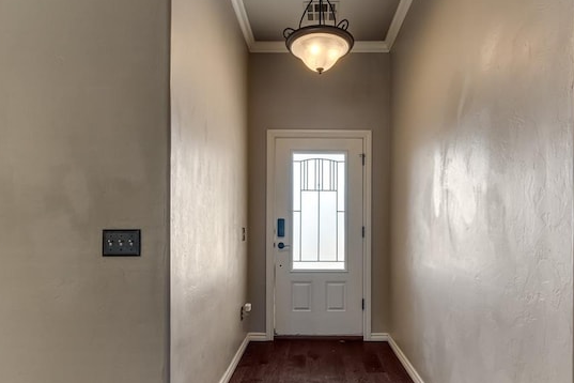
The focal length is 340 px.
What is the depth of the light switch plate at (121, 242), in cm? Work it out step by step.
Edge pixels: (101, 242), (141, 242)
Physical size ~ 17.5 cm
Size in the image = 141 - 101 = 40 px
Distance from the camera = focal length * physical size / size in the image = 340 * 17.5 / 40 = 148.8 cm
